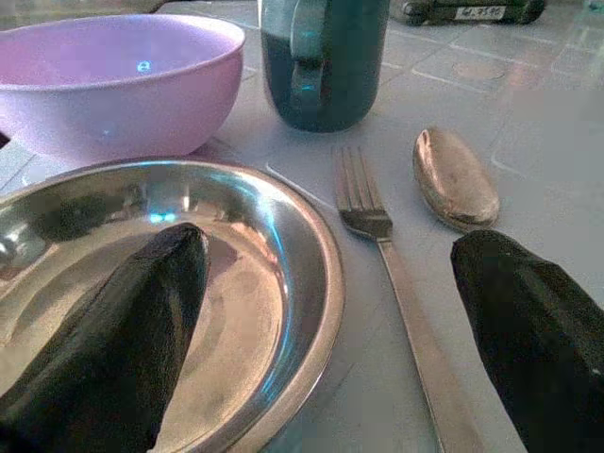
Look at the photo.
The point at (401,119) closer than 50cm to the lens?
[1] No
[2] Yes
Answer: [2] Yes
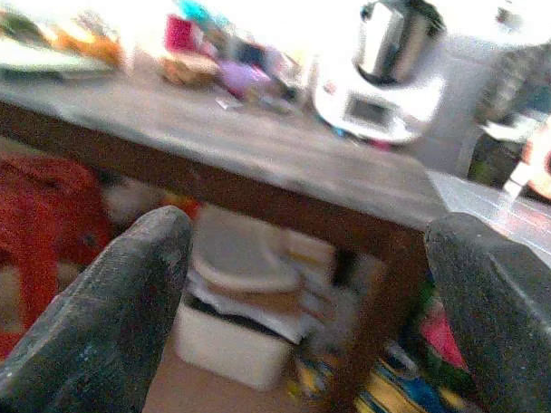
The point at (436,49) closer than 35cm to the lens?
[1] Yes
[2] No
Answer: [2] No
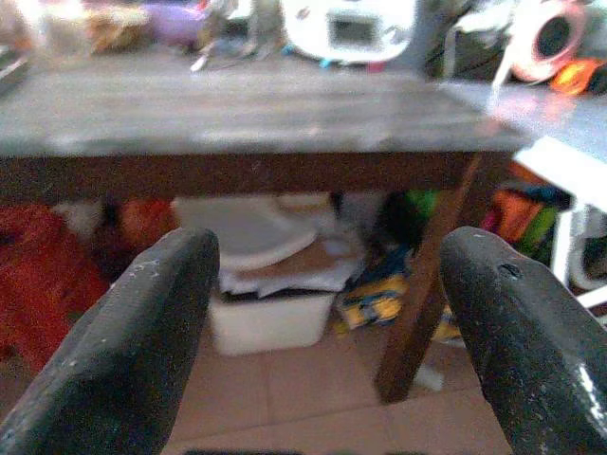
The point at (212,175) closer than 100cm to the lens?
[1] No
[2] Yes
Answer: [2] Yes
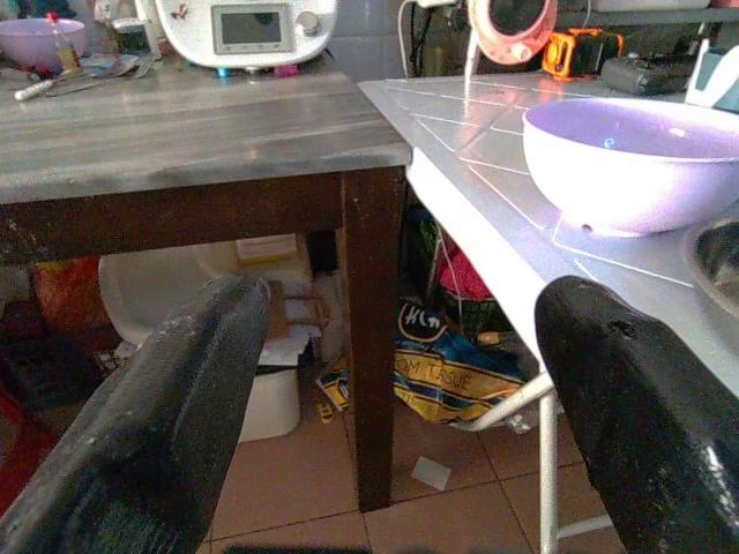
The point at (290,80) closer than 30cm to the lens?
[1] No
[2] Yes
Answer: [1] No
